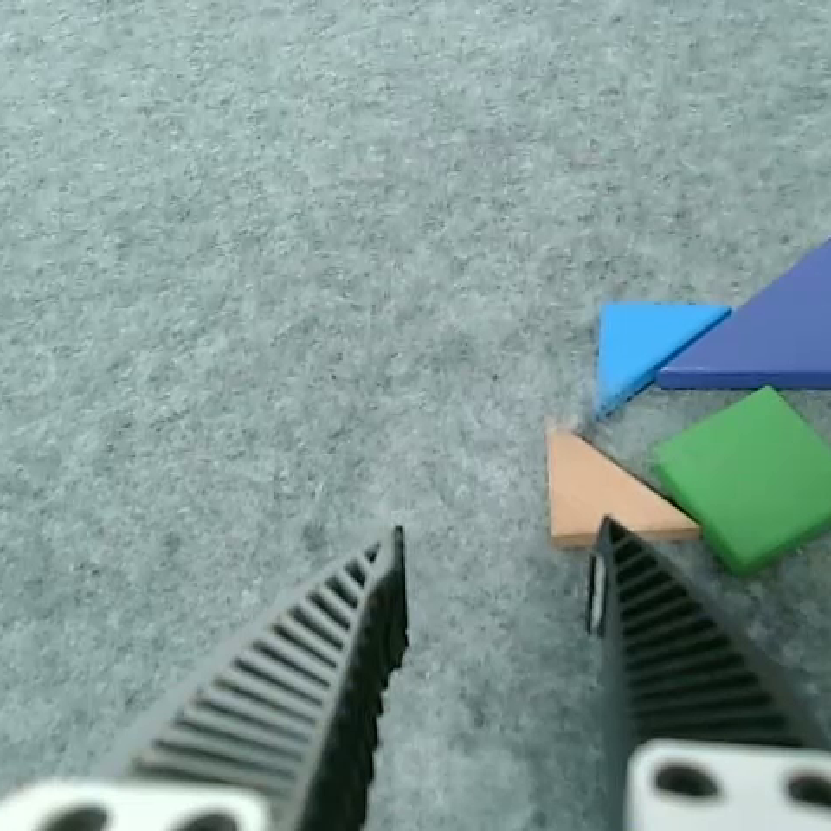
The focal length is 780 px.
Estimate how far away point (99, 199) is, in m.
0.243
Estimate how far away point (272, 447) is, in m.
0.190
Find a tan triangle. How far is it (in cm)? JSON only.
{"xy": [589, 485], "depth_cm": 17.8}
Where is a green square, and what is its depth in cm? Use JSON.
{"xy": [748, 471], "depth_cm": 17.1}
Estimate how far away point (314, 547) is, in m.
0.177
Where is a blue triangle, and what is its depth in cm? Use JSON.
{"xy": [790, 338], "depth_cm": 19.3}
